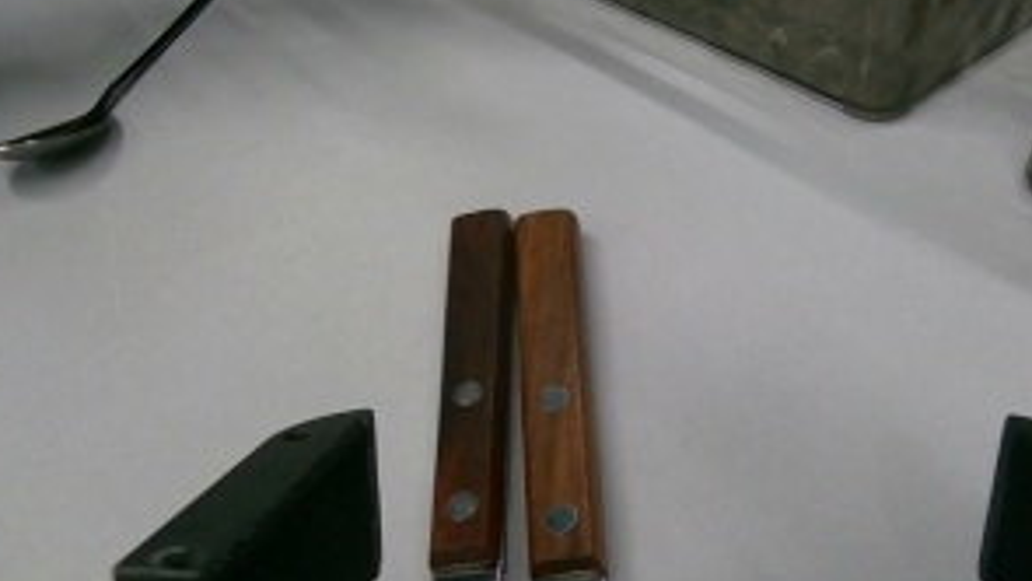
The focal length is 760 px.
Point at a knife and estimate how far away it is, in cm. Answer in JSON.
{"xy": [467, 509], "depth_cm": 13.9}
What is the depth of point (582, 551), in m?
0.13
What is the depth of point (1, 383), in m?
0.19
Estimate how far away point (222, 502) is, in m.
0.07
